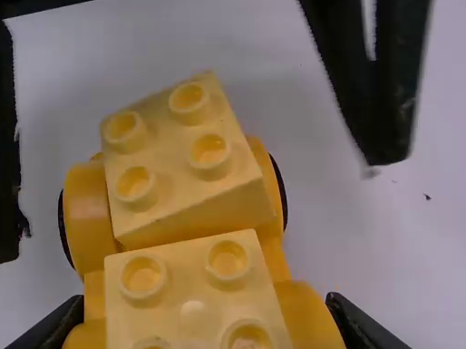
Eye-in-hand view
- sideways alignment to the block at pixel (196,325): 0.2 centimeters left
